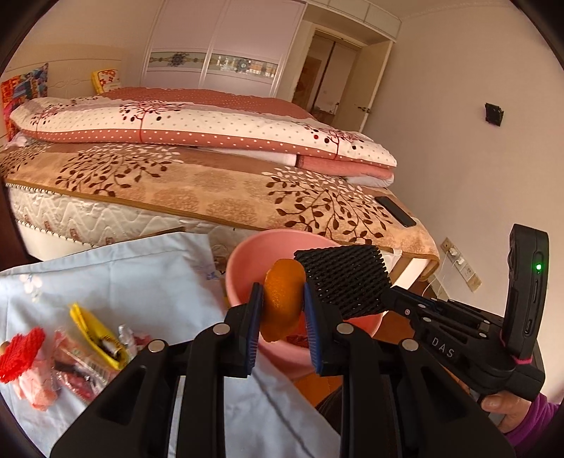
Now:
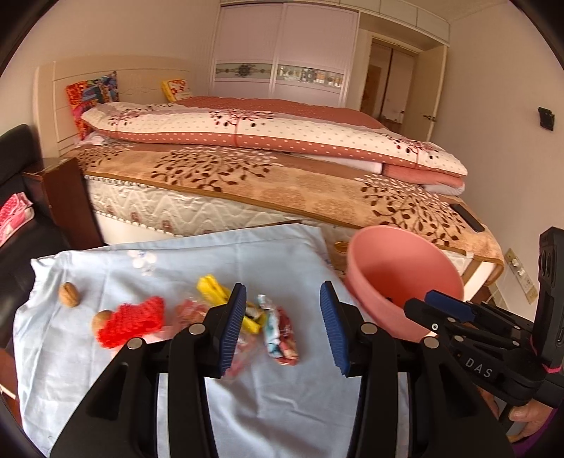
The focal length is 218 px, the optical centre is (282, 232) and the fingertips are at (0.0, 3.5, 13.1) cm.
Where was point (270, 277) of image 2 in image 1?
[142, 300]
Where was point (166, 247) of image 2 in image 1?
[50, 268]
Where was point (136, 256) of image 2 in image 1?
[26, 280]
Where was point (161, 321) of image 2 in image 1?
[29, 359]
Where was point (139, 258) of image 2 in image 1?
[29, 282]
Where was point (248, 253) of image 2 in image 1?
[121, 272]
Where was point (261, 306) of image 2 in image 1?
[119, 340]
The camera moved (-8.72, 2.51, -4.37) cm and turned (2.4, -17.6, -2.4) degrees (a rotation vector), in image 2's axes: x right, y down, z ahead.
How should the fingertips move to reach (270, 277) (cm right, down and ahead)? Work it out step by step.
In image 1: (142, 300)
Lens distortion: too large to triangulate
Estimated depth: about 30.1 cm
Right of the camera = (x - centre x) * depth / focal length = (270 - 282) * 30.1 / 218 = -1.7 cm
Down from the camera = (y - centre y) * depth / focal length = (277 - 232) * 30.1 / 218 = 6.2 cm
From the fingertips = (right, down, depth) - fingertips = (-1.7, 6.2, 30.1) - (0.0, 3.5, 13.1) = (-1.7, 2.7, 17.0) cm
Between the fingers? no
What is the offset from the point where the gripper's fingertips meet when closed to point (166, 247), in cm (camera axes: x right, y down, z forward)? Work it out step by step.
In image 1: (50, 268)
Lens distortion: too large to triangulate
Estimated depth: about 29.9 cm
Right of the camera: about -17.8 cm
Down from the camera: about 2.2 cm
From the fingertips = (right, down, depth) - fingertips = (-17.8, 2.2, 29.9) - (0.0, 3.5, 13.1) = (-17.8, -1.3, 16.8) cm
Between the fingers? no
